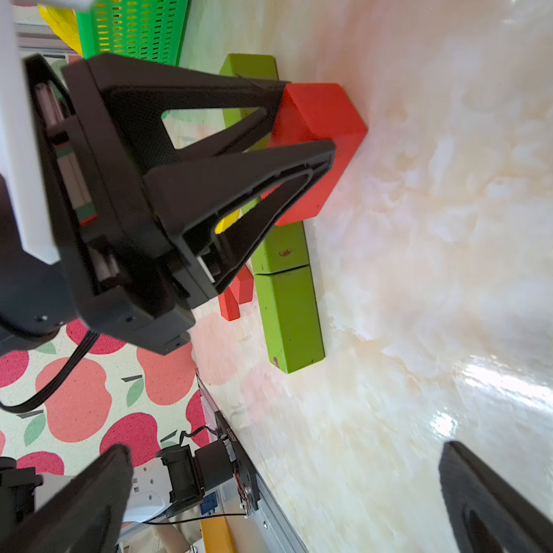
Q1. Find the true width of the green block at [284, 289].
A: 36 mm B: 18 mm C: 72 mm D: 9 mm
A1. A

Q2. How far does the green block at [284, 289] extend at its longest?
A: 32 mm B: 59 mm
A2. B

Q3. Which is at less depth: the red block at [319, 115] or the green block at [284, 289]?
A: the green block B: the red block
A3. B

